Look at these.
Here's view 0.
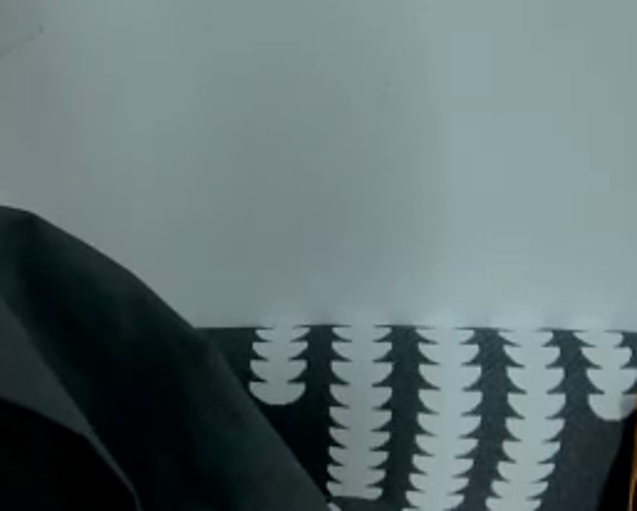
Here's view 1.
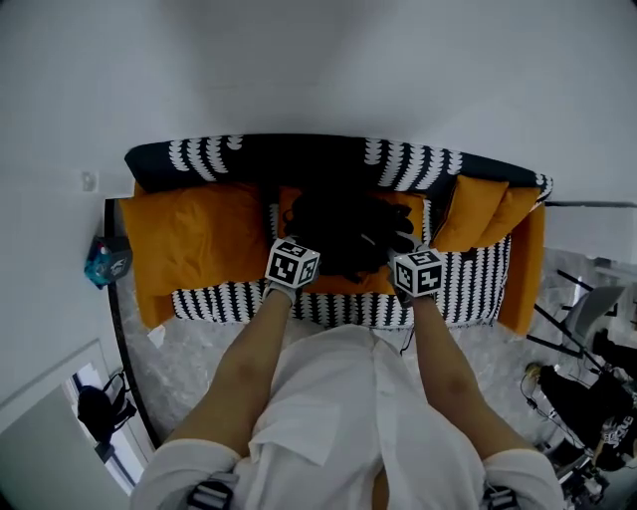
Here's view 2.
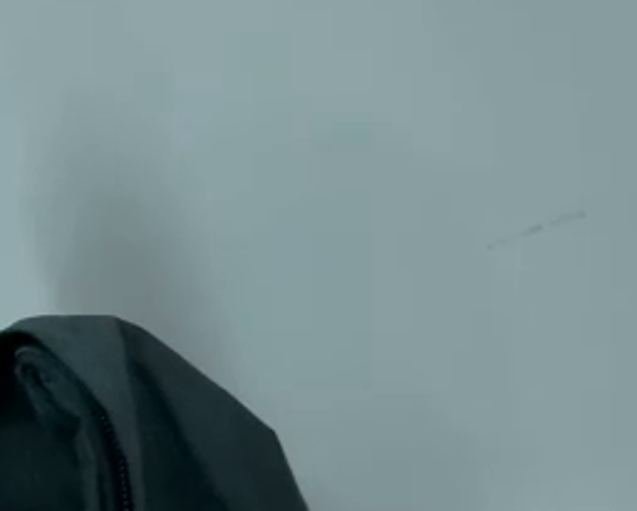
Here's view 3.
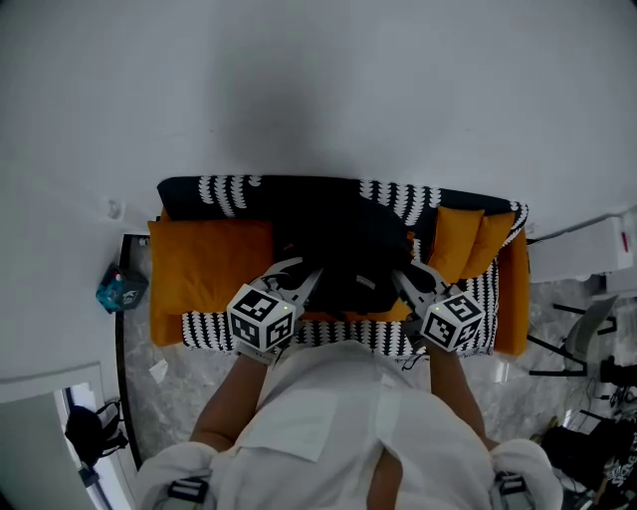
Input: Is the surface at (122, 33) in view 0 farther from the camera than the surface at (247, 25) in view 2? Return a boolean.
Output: False
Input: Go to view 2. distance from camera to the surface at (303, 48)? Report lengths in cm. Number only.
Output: 37.2
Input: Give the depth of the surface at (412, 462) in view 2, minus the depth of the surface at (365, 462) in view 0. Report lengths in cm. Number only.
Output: 10.6
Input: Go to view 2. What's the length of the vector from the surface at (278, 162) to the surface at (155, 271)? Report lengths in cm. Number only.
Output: 18.9
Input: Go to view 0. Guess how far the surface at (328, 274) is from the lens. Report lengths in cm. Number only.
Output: 31.6
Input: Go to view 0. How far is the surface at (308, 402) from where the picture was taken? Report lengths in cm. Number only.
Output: 28.6
